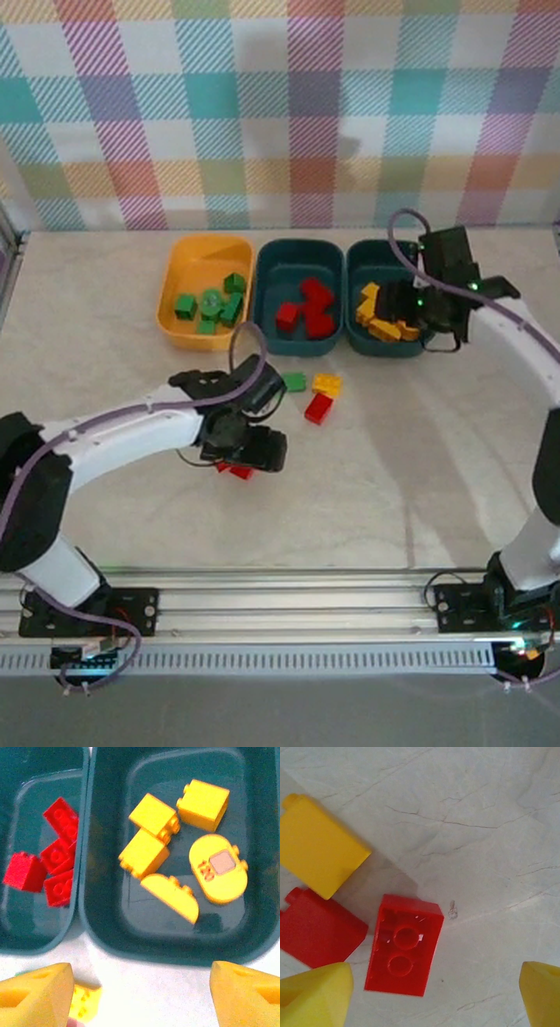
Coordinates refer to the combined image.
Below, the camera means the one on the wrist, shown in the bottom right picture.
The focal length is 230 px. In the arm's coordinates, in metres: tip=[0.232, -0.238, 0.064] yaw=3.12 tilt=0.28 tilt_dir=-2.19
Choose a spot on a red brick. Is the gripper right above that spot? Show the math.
Red brick: at (404, 945)
Going straight down, the gripper lands at: (428, 946)
Error right in the picture ≈ -0.012 m
Error up in the picture ≈ 0.002 m
Picture right, in the arm's axes = (cos(yaw), sin(yaw)) = (cos(3.12), sin(3.12)) = (-1.000, 0.022)
Picture up, in the arm's axes = (-sin(yaw), cos(yaw)) = (-0.022, -1.000)
Move = error right · picture right + error up · picture up = -0.012 · (-1.000, 0.022) + 0.002 · (-0.022, -1.000) = (0.012, -0.002) m
Target = tip + move = (0.232, -0.238) + (0.012, -0.002) = (0.244, -0.240) m
Distance to move = √(0.012² + (-0.002)²) = 0.012 m
Lined up (within 0.02 m)? 0.012 < 0.02, so yes
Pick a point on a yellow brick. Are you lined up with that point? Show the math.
Yellow brick: at (312, 846)
Going straight down, the gripper lands at: (428, 946)
Error right in the picture ≈ -0.051 m
Error up in the picture ≈ 0.051 m
Picture right, in the arm's axes = (cos(yaw), sin(yaw)) = (cos(3.12), sin(3.12)) = (-1.000, 0.022)
Picture up, in the arm's axes = (-sin(yaw), cos(yaw)) = (-0.022, -1.000)
Move = error right · picture right + error up · picture up = -0.051 · (-1.000, 0.022) + 0.051 · (-0.022, -1.000) = (0.050, -0.052) m
Target = tip + move = (0.232, -0.238) + (0.050, -0.052) = (0.282, -0.290) m
Distance to move = √(0.050² + (-0.052)²) = 0.072 m
Lined up (within 0.02 m)? 0.072 ≥ 0.02, so no
